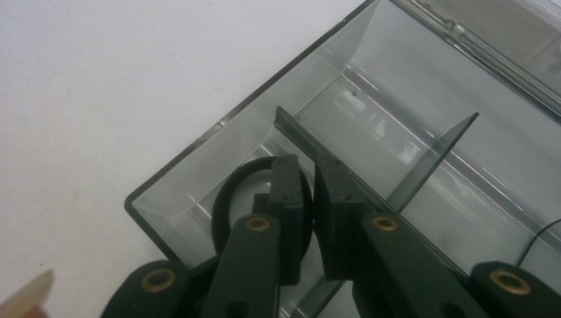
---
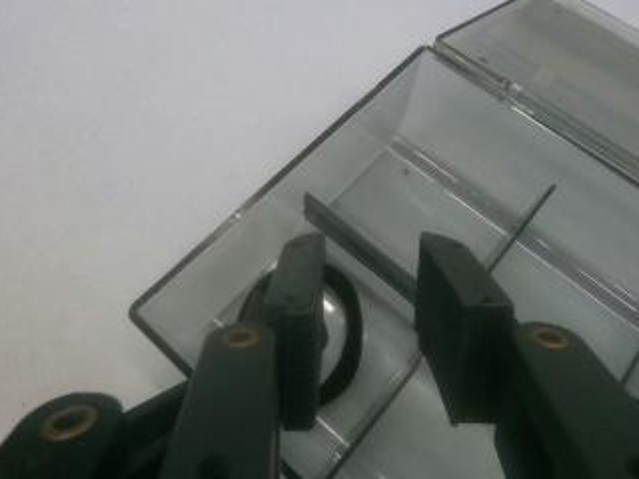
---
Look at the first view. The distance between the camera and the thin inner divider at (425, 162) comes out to 0.132 metres.
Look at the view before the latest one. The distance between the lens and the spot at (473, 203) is 0.131 metres.
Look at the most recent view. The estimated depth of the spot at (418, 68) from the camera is 0.148 metres.
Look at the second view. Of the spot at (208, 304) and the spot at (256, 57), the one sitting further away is the spot at (256, 57).
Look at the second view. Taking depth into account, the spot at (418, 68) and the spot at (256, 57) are 0.084 metres apart.
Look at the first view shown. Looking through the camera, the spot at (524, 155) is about 0.140 metres away.
